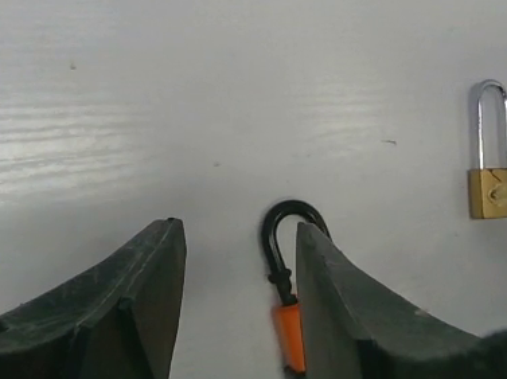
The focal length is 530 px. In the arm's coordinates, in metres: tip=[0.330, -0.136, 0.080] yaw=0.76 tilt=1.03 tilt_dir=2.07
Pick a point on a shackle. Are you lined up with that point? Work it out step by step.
Shackle: pixel (488, 85)
Where the gripper would land, going straight down: (175, 225)
Error right in the image ≈ 0.170 m
Error up in the image ≈ 0.076 m
Image right, in the arm's axes = (cos(yaw), sin(yaw)) = (cos(0.76), sin(0.76)) = (0.725, 0.689)
Image up, in the arm's axes = (-sin(yaw), cos(yaw)) = (-0.689, 0.725)
Move = error right × image right + error up × image up = 0.170 × (0.725, 0.689) + 0.076 × (-0.689, 0.725) = (0.071, 0.172) m
Goal = tip + move = (0.330, -0.136) + (0.071, 0.172) = (0.401, 0.036) m
Distance to move = √(0.071² + 0.172²) = 0.186 m
Lined up (within 0.02 m)? 0.186 ≥ 0.02, so no
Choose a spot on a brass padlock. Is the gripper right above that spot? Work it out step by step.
Brass padlock: pixel (495, 187)
Where the gripper would land, going straight down: (175, 225)
Error right in the image ≈ 0.166 m
Error up in the image ≈ 0.020 m
Image right, in the arm's axes = (cos(yaw), sin(yaw)) = (cos(0.76), sin(0.76)) = (0.725, 0.689)
Image up, in the arm's axes = (-sin(yaw), cos(yaw)) = (-0.689, 0.725)
Move = error right × image right + error up × image up = 0.166 × (0.725, 0.689) + 0.020 × (-0.689, 0.725) = (0.107, 0.129) m
Goal = tip + move = (0.330, -0.136) + (0.107, 0.129) = (0.437, -0.007) m
Distance to move = √(0.107² + 0.129²) = 0.168 m
Lined up (within 0.02 m)? 0.168 ≥ 0.02, so no
